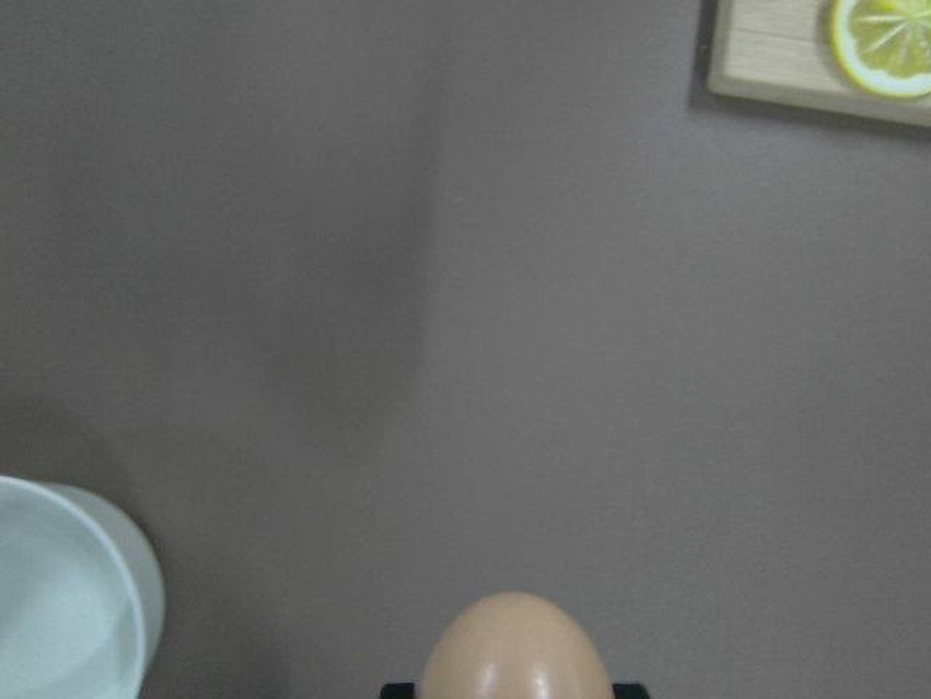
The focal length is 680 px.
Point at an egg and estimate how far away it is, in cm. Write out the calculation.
Position in the image: (512, 647)
Endpoints: (435, 645), (592, 645)
Size in pixels = 592 - 435 = 157 px
True size ≈ 3.5 cm
Depth = focal length * true size / size in pixels = 680 * 3.5 / 157 = 15.2 cm
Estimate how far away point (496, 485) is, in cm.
28.8
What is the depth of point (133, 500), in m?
0.285
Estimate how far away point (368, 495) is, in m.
0.287
